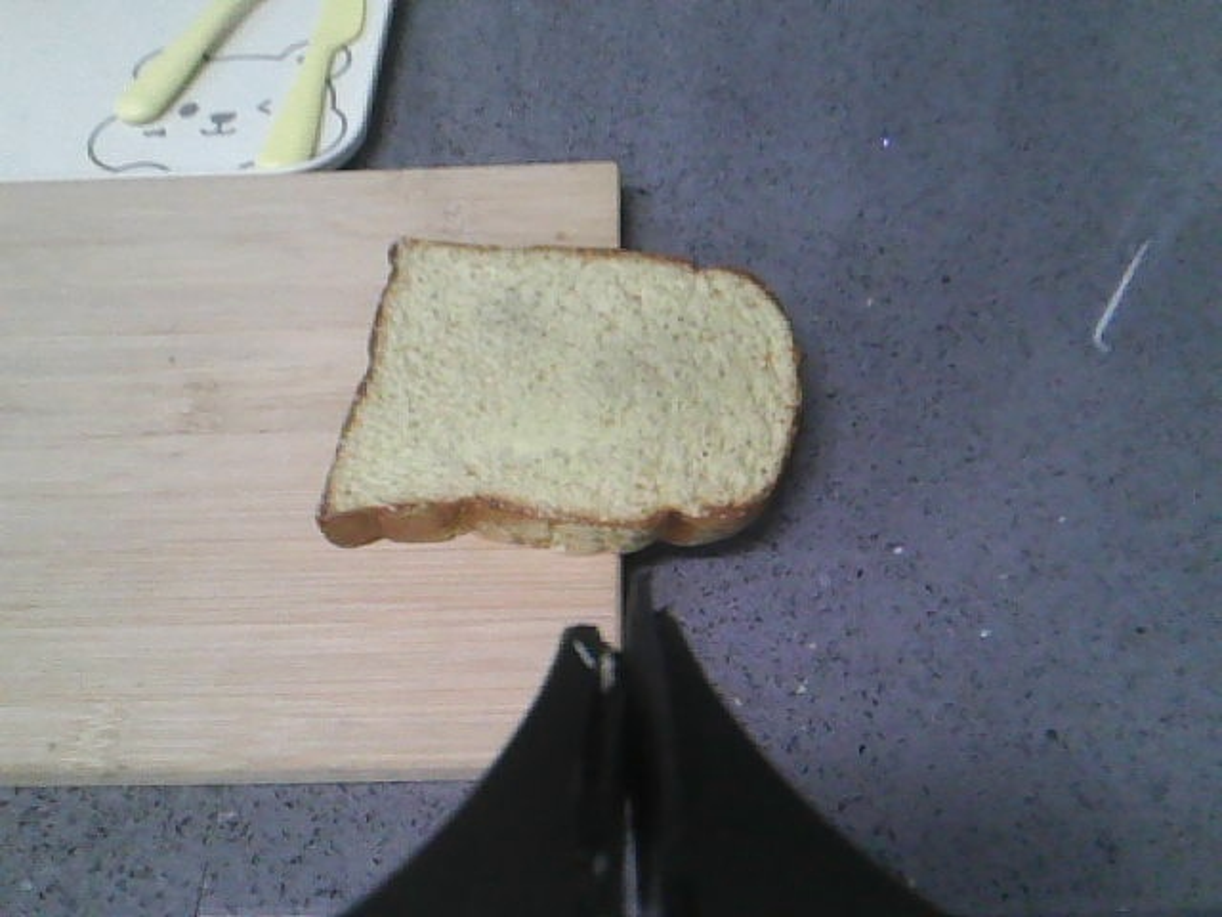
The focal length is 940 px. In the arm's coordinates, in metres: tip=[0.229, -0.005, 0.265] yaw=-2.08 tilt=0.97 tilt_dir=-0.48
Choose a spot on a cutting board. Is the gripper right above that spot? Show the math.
Cutting board: at (193, 640)
Where the gripper would land: (662, 904)
Offset right in the picture ≈ -0.133 m
Offset up in the picture ≈ 0.071 m
Picture right, in the arm's axes = (cos(yaw), sin(yaw)) = (cos(-2.08), sin(-2.08)) = (-0.487, -0.873)
Picture up, in the arm's axes = (-sin(yaw), cos(yaw)) = (0.873, -0.487)
Move = offset right × picture right + offset up × picture up = -0.133 × (-0.487, -0.873) + 0.071 × (0.873, -0.487) = (0.127, 0.082) m
New position = tip + move = (0.229, -0.005) + (0.127, 0.082) = (0.356, 0.077) m
Distance to move = √(0.127² + 0.082²) = 0.151 m
Lined up (within 0.02 m)? 0.151 ≥ 0.02, so no
